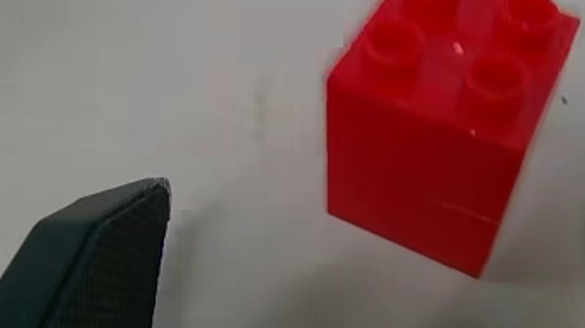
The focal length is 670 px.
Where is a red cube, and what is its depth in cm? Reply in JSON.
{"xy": [453, 112], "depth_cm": 9.1}
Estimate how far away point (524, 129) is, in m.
0.090
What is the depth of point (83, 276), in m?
0.068
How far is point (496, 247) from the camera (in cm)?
11.5
